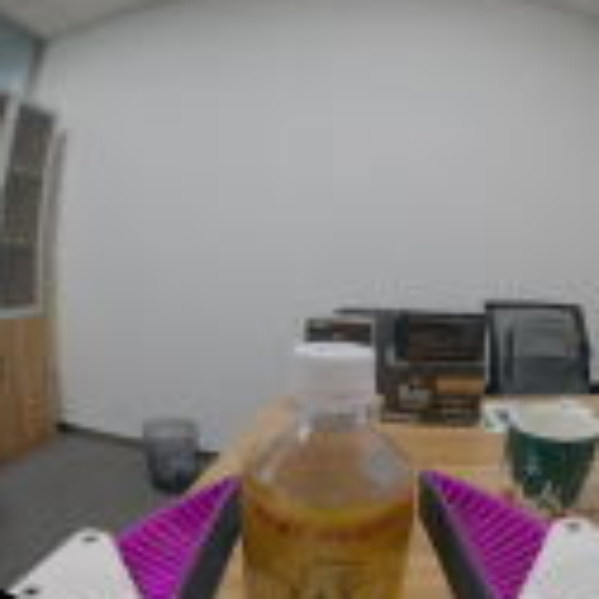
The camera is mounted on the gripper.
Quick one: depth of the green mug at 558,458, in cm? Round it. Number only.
26
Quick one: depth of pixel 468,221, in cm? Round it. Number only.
171
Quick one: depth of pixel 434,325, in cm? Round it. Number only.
56
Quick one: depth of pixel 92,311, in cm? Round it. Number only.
199
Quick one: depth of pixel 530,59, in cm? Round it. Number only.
161
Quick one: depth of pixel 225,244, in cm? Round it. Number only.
187
